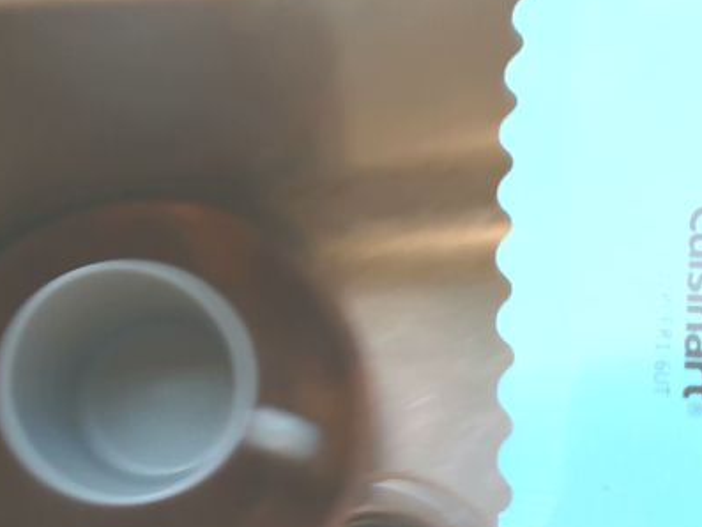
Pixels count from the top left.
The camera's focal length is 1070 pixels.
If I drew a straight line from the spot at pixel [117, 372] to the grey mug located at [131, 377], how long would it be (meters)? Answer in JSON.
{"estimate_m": 0.006}
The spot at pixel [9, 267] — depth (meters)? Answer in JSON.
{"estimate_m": 0.459}
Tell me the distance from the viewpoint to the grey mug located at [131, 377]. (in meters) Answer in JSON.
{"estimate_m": 0.462}
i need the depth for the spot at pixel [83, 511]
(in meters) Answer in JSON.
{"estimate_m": 0.451}
